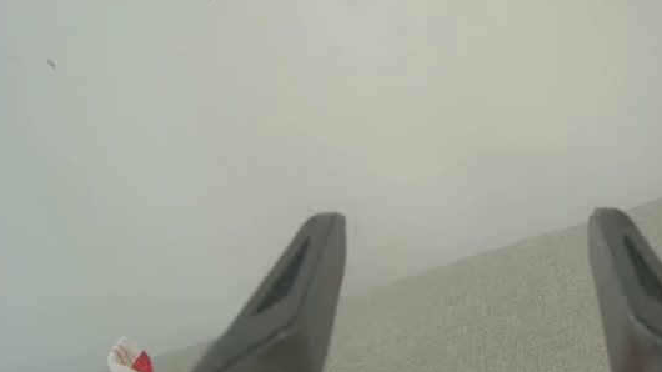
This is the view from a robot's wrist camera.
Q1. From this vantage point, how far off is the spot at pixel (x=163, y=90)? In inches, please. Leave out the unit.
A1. 24.7

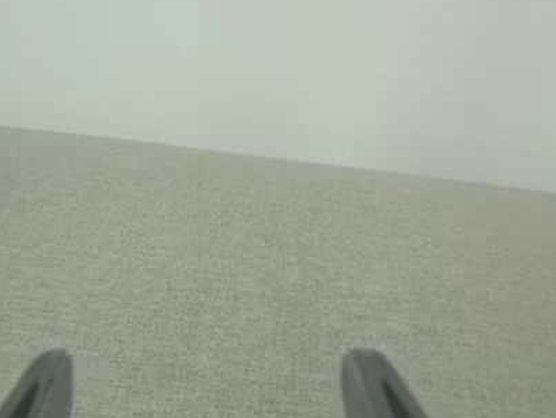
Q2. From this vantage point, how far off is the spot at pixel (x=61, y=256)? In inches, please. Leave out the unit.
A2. 12.2

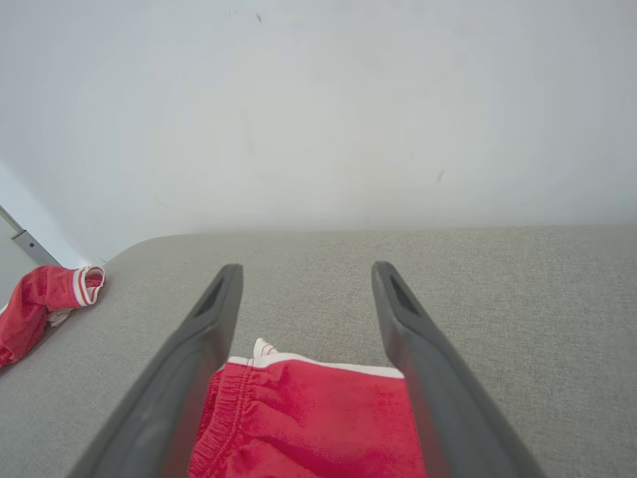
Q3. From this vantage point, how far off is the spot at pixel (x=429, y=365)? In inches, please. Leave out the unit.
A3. 2.8

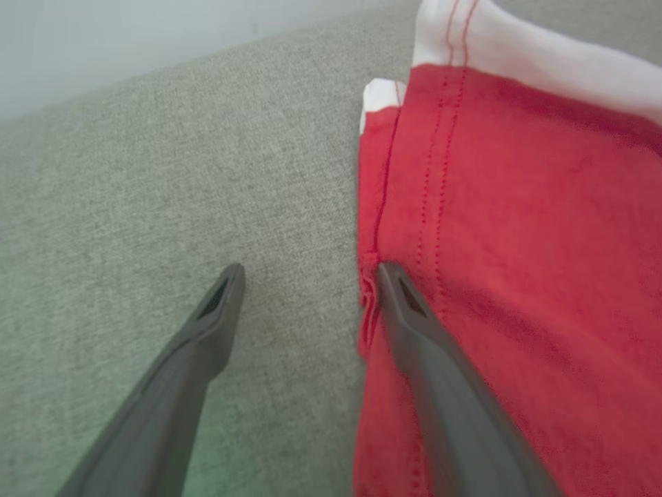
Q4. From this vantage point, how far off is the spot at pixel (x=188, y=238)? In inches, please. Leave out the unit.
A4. 3.9

